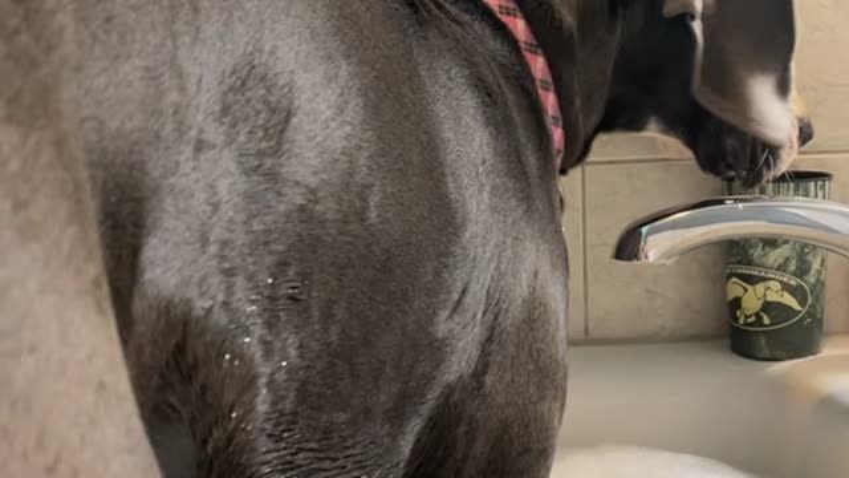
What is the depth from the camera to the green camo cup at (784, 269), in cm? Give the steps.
Opposite edges: (788, 171), (777, 360)
True span across the view ≈ 18.9 cm
Span in the image = √((788 - 777)² + (360 - 171)²) = 189 px
Focal length ≈ 1300 px
Distance from the camera = focal length · true span / span in the image = 1300 · 18.9 / 189 = 130.0 cm
